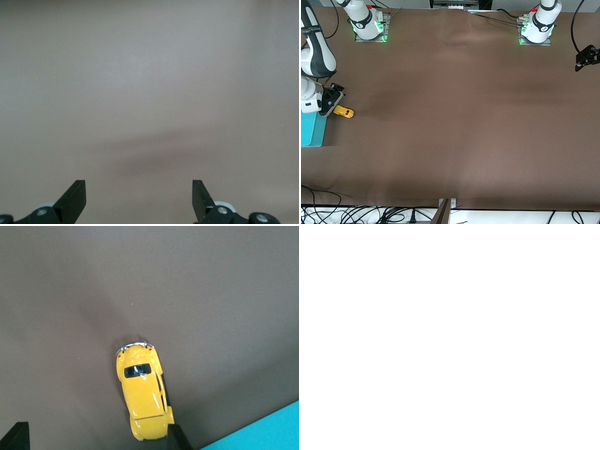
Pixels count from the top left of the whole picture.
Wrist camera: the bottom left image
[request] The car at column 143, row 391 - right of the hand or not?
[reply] yes
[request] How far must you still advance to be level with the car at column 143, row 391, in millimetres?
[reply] 68 millimetres
